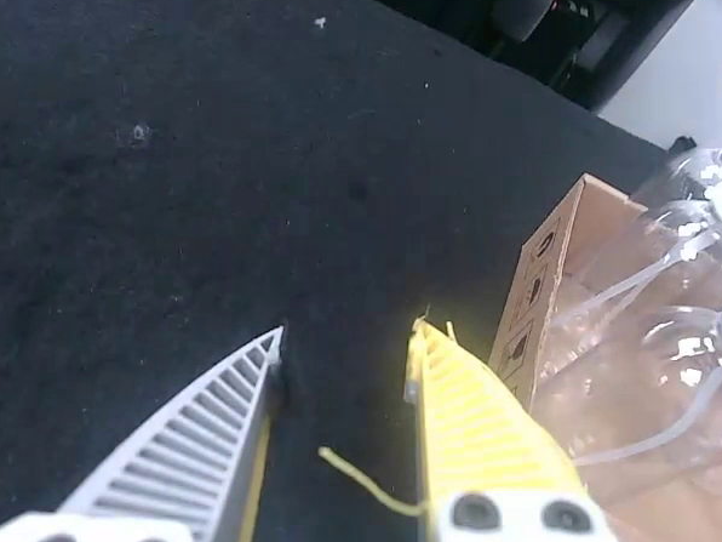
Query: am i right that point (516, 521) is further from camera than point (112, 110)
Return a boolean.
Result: False
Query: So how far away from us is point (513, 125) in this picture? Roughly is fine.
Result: 34 centimeters.
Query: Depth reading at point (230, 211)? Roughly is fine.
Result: 23 centimeters.
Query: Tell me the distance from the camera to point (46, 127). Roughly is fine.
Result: 23 centimeters.
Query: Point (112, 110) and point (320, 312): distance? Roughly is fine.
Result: 13 centimeters.
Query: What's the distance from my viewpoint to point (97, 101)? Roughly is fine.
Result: 25 centimeters.
